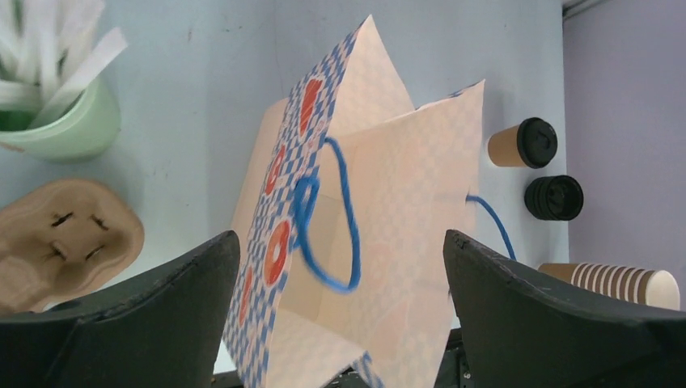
Input: In a y-up frame laid over the photo, is the y component of the offset vector from the brown cup carrier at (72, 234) toward the green cup negative or positive?
Output: positive
Input: Swiping on a touchscreen showing this image from the blue handle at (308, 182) straight over to the green cup, would the swipe go left or right?
Output: left
Input: If a curtain were drawn across the photo starting from the right edge, would the brown cup carrier be hidden before the centre is?
Output: no
Input: A speaker who always confuses left and right asks for 'the right one' of the blue handle and the brown cup carrier in this picture. Which do they actually want, the blue handle or the brown cup carrier?
Output: the brown cup carrier
Input: Suppose someone insists the brown cup carrier is not closer to the camera than the blue handle. Are they wrong or right?
Output: right
Input: Does the green cup come before or after the image centre in a left-to-right scan?
Output: before
